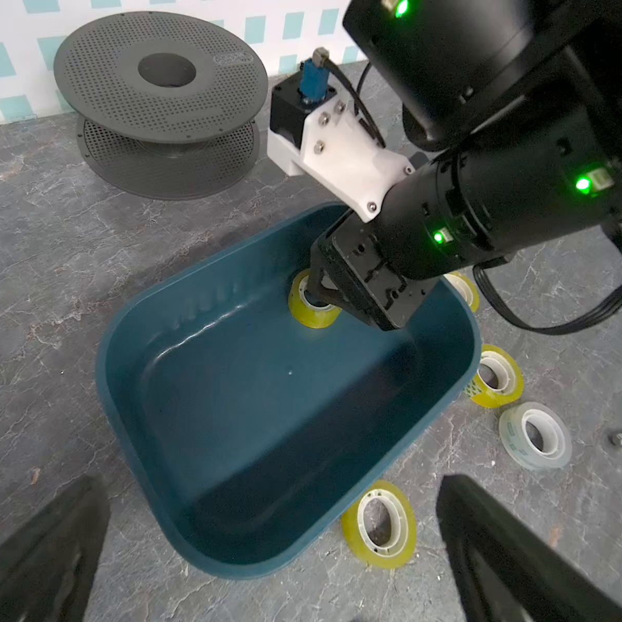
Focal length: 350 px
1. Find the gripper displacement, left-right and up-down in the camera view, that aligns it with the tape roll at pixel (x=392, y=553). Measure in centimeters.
7.9 centimetres right / 14.5 centimetres down.
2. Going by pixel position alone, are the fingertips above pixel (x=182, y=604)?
Yes.
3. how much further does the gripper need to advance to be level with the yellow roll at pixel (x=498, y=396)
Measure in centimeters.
~15.8 centimetres.
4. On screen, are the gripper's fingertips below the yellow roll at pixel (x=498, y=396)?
Yes.
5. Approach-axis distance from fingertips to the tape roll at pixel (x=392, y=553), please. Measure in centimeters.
~6.6 centimetres.
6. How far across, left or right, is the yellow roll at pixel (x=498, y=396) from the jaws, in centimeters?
18.9 centimetres right.
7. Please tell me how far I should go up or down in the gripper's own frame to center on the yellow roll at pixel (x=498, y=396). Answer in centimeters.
10.5 centimetres down.
